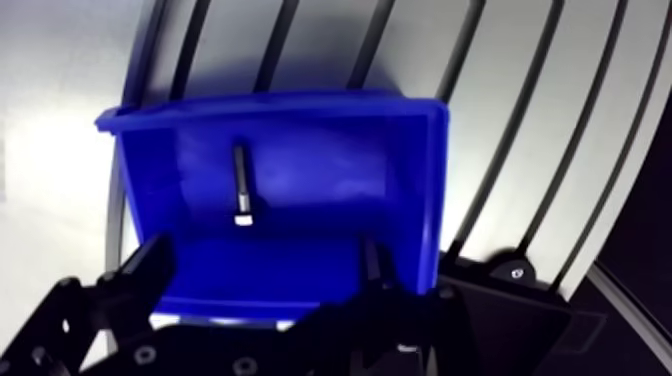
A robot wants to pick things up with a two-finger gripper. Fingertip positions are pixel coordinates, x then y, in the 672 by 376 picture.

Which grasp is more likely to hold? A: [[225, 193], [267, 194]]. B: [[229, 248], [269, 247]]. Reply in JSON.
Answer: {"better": "A", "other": "misses"}

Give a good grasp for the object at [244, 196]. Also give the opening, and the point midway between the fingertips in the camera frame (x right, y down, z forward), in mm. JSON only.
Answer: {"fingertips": [[220, 182], [266, 177]], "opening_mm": 29, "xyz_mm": [-53, -11, 225]}

